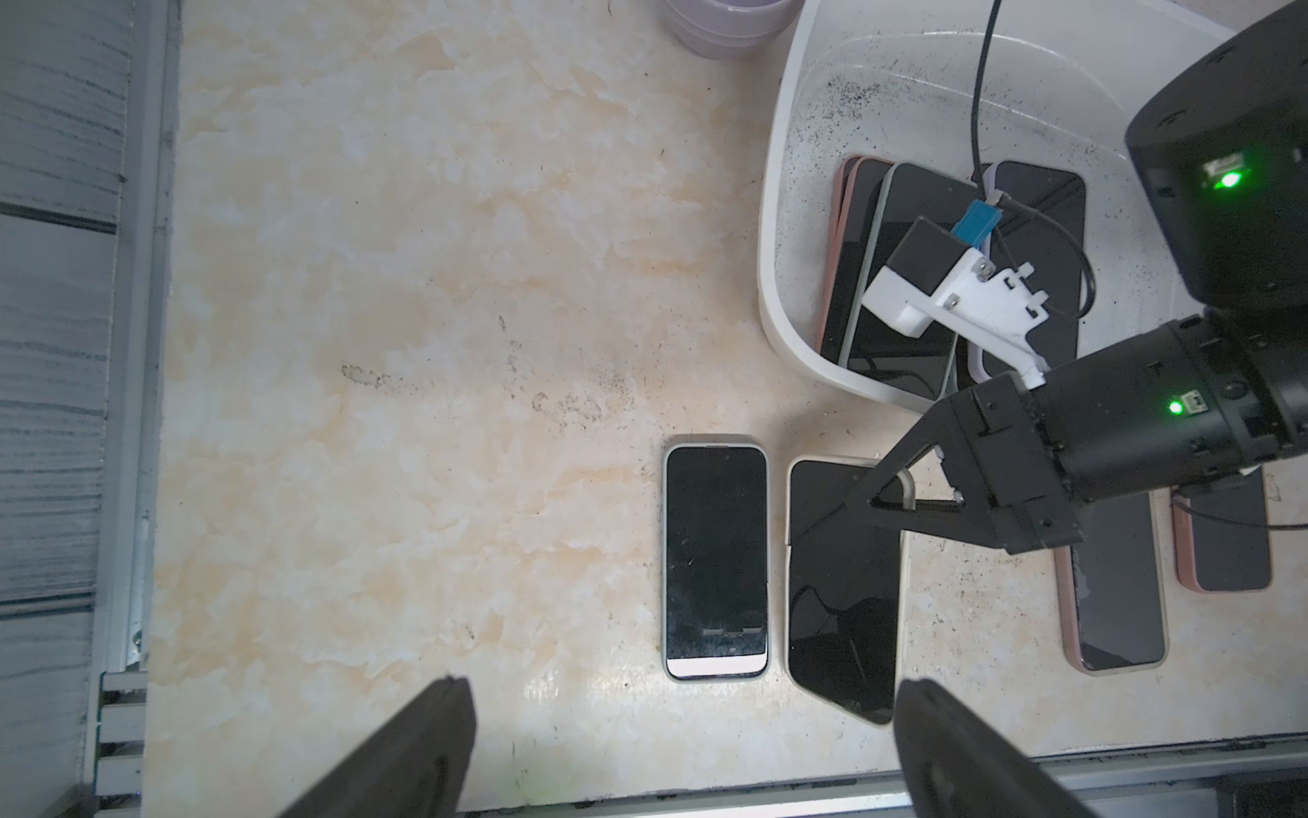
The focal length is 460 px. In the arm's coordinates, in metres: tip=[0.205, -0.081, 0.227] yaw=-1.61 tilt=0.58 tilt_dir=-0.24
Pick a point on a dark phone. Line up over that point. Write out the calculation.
Dark phone: pixel (1110, 592)
Spot straight below the gripper: (625, 540)
Error right in the image: about 0.354 m
Error up in the image: about -0.037 m
Image right, in the arm's axes = (cos(yaw), sin(yaw)) = (cos(-1.61), sin(-1.61)) = (-0.039, -0.999)
Image up, in the arm's axes = (-sin(yaw), cos(yaw)) = (0.999, -0.039)
Move = error right * image right + error up * image up = 0.354 * (-0.039, -0.999) + (-0.037) * (0.999, -0.039) = (-0.051, -0.352) m
New position = tip + move = (0.205, -0.081) + (-0.051, -0.352) = (0.154, -0.433) m
Distance to move = sqrt((-0.051)^2 + (-0.352)^2) = 0.356 m
Lined up already (within 0.02 m)? 0.356 >= 0.02, so no
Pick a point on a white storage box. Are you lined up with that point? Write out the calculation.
White storage box: pixel (879, 78)
Spot straight below the gripper: (625, 540)
Error right in the image: about 0.188 m
Error up in the image: about 0.323 m
Image right, in the arm's axes = (cos(yaw), sin(yaw)) = (cos(-1.61), sin(-1.61)) = (-0.039, -0.999)
Image up, in the arm's axes = (-sin(yaw), cos(yaw)) = (0.999, -0.039)
Move = error right * image right + error up * image up = 0.188 * (-0.039, -0.999) + 0.323 * (0.999, -0.039) = (0.315, -0.200) m
New position = tip + move = (0.205, -0.081) + (0.315, -0.200) = (0.520, -0.281) m
Distance to move = sqrt(0.315^2 + (-0.200)^2) = 0.373 m
Lined up (within 0.02 m)? 0.373 >= 0.02, so no
